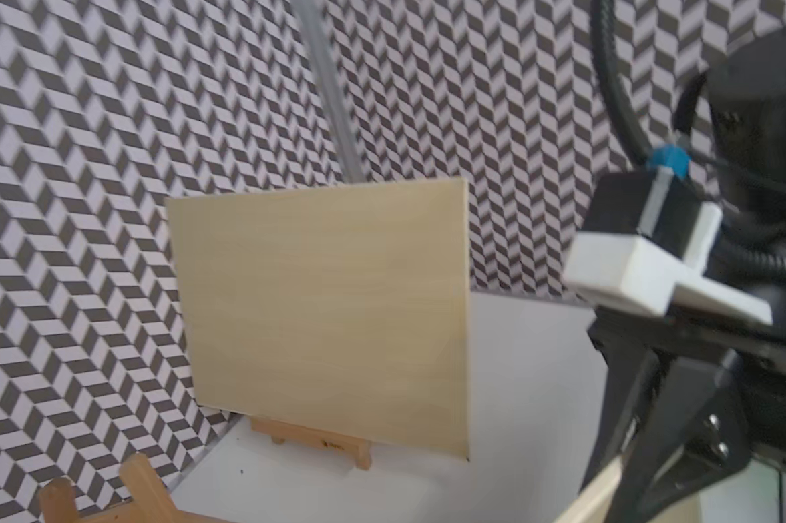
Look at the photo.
Measured from the camera, the closer of the plywood board at <323, 279> and the easel at <153, 512> is the easel.
The real-world width of the plywood board at <323, 279> is close to 25.0 centimetres.
